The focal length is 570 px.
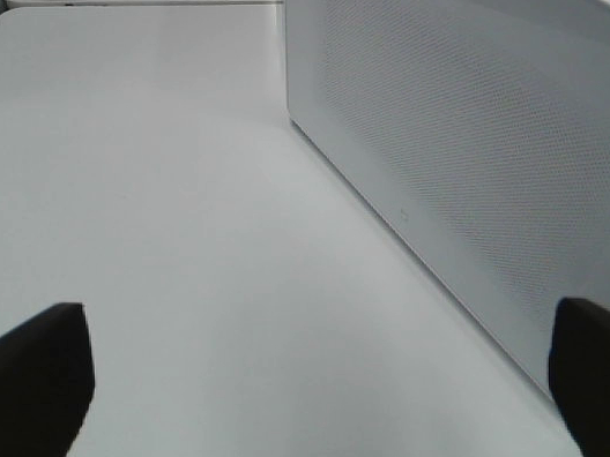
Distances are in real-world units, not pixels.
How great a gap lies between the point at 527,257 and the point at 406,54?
138 mm

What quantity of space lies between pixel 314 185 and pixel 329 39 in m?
0.128

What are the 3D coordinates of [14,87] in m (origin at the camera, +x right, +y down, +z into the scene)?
(-0.284, -0.139, 0.567)

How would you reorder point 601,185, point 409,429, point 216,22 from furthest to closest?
point 216,22 → point 409,429 → point 601,185

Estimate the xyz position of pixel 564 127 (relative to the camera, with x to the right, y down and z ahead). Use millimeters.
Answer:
(119, -46, 257)

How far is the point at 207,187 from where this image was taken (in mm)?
485

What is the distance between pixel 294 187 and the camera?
19.08 inches

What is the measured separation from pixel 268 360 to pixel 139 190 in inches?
7.51

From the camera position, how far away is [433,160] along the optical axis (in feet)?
1.177

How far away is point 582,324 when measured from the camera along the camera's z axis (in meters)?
0.109

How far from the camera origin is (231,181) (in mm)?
489

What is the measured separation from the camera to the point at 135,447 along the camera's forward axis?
1.160 ft

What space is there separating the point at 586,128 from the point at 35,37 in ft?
1.910

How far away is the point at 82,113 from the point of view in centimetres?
54.4

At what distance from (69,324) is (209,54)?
21.04 inches

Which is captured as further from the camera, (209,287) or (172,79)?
(172,79)

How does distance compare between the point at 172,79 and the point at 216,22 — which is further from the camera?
the point at 216,22

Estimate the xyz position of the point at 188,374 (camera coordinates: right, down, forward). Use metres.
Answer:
(-0.075, 0.095, 0.382)

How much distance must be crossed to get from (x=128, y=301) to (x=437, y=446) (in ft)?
0.750

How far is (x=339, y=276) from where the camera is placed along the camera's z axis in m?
0.429

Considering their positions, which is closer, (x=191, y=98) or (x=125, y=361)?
(x=125, y=361)

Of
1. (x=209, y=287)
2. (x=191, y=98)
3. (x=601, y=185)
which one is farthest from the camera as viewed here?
(x=191, y=98)

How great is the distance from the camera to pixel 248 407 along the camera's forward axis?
1.205ft
